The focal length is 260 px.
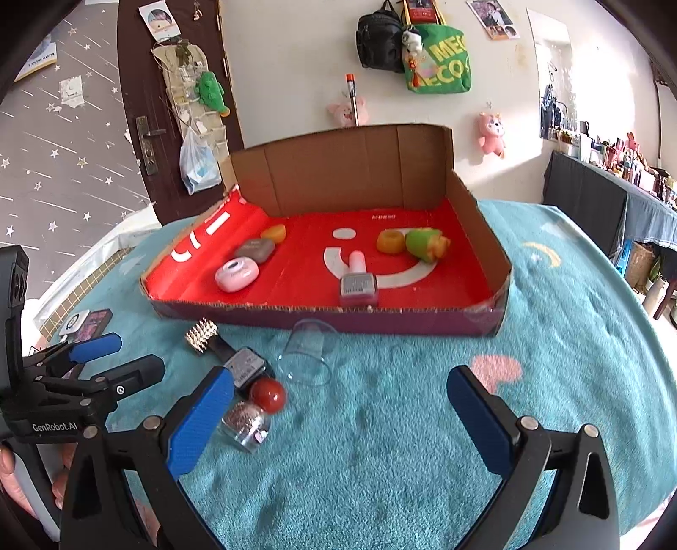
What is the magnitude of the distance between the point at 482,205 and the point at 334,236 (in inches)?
11.11

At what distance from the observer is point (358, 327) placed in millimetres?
204

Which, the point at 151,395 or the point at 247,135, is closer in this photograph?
the point at 151,395

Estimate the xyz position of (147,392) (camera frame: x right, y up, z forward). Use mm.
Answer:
(-187, -96, 188)

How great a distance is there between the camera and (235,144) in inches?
49.03

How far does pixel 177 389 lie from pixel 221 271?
5.71 inches

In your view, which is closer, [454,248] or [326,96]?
[454,248]

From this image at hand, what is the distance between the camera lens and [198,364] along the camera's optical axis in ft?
0.697

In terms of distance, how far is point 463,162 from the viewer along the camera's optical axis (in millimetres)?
1175

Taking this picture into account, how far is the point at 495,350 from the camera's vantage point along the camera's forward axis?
0.592 feet

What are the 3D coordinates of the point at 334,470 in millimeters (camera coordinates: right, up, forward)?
(-3, -109, 134)

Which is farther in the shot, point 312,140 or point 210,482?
point 312,140

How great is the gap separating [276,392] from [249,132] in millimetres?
1611

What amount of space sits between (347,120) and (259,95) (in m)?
0.567

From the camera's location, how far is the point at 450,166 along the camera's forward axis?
0.307 meters

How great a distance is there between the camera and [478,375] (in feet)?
0.551

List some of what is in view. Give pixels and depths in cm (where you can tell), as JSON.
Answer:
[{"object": "cardboard tray", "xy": [487, 322], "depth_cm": 17.1}, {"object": "clear glass cup", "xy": [307, 353]}]

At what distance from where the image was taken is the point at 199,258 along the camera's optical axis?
320mm
